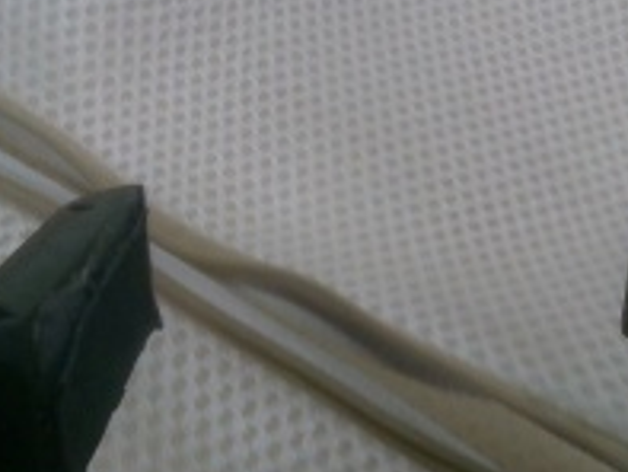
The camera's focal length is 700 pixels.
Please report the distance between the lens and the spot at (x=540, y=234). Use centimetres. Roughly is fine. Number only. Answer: 16
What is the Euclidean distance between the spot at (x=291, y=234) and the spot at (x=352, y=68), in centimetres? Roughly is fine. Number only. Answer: 5
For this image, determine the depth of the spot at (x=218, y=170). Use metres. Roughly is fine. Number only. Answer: 0.16
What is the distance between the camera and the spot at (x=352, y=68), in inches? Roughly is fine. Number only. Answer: 7
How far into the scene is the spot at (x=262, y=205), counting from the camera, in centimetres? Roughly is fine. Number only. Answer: 16
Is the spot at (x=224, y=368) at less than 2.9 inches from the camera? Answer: no
